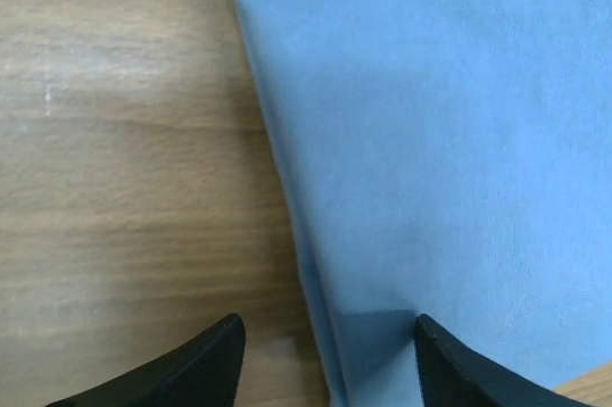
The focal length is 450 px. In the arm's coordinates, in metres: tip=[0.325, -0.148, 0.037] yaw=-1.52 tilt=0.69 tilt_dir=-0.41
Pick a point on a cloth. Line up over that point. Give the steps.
Cloth: at (490, 151)
Going straight down, the gripper lands at: (326, 324)
Error right in the image ≈ 0.058 m
Error up in the image ≈ 0.055 m
Image right, in the arm's axes = (cos(yaw), sin(yaw)) = (cos(-1.52), sin(-1.52)) = (0.051, -0.999)
Image up, in the arm's axes = (-sin(yaw), cos(yaw)) = (0.999, 0.051)
Move = error right × image right + error up × image up = 0.058 × (0.051, -0.999) + 0.055 × (0.999, 0.051) = (0.058, -0.055) m
Target = tip + move = (0.325, -0.148) + (0.058, -0.055) = (0.383, -0.203) m
Distance to move = √(0.058² + (-0.055)²) = 0.080 m
Already lined up (within 0.02 m)? 0.080 ≥ 0.02, so no
